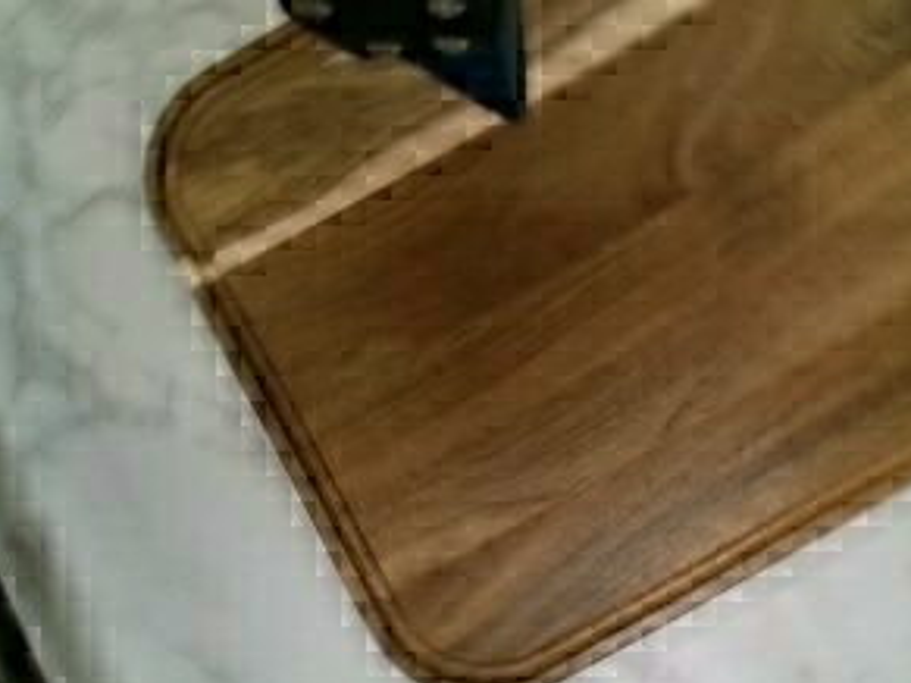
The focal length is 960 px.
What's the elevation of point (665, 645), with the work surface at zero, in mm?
Approx. 0mm
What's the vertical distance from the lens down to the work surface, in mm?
Approx. 421mm
